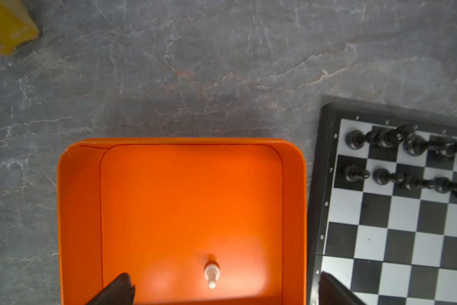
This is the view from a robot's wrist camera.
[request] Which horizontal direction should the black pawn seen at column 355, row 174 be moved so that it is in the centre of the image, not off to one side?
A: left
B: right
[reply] A
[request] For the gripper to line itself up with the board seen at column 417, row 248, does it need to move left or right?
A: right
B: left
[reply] A
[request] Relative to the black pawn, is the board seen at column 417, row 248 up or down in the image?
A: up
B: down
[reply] B
